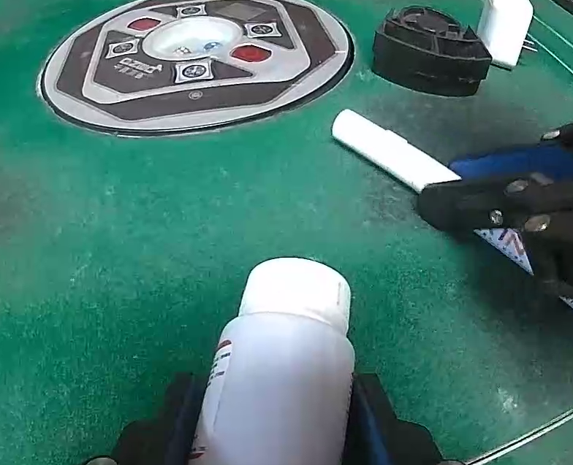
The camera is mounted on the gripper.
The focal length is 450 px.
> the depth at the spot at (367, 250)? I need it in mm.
161 millimetres
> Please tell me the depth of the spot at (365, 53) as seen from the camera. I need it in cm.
25.5 centimetres
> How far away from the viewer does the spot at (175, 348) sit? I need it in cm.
13.4 centimetres
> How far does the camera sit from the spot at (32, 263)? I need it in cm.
15.2 centimetres
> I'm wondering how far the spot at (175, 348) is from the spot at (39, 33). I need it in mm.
288 millimetres
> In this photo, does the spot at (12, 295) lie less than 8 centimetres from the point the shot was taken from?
no
